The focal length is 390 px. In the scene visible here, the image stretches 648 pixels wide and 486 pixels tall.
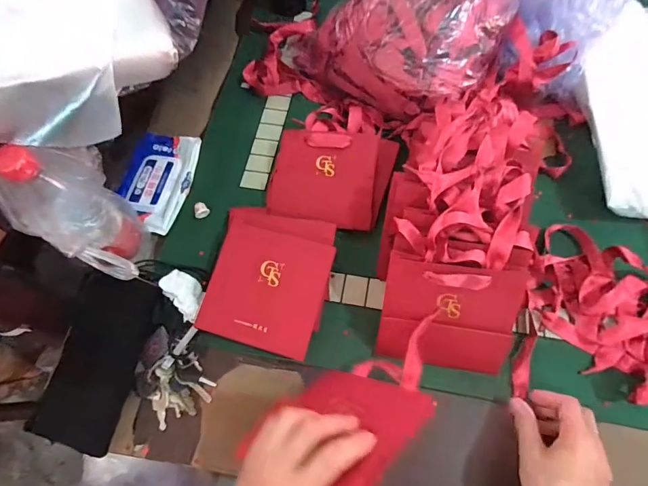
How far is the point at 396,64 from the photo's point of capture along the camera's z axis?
1.717ft

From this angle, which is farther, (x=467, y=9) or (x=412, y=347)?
(x=467, y=9)

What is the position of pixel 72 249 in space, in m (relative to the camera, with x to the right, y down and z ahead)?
(-0.255, 0.007, 0.393)

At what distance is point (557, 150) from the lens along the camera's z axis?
569mm

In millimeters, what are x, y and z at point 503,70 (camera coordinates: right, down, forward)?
(255, -246, 553)

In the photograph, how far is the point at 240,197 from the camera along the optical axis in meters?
0.57

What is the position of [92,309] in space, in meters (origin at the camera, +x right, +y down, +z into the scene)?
(-0.295, 0.084, 0.495)

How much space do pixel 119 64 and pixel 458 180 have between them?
34.9 centimetres

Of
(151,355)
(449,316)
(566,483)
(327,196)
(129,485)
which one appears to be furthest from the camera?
(129,485)

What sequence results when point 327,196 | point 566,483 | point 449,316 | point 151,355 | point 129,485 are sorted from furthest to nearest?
point 129,485, point 327,196, point 151,355, point 449,316, point 566,483

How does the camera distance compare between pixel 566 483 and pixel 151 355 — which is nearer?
pixel 566 483

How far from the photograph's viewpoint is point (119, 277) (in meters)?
0.45

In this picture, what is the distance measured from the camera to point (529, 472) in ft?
1.18

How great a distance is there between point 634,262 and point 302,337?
39.7 cm

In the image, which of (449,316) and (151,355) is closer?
(449,316)

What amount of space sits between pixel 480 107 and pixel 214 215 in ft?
1.28

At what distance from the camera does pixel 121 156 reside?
577 millimetres

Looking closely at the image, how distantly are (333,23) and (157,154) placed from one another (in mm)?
330

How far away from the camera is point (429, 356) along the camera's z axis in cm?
42.9

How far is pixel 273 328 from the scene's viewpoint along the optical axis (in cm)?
45.7

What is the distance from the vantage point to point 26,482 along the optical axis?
81.9cm

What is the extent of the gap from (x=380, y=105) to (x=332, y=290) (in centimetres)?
28.4

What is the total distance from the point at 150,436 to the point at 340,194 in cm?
37.8
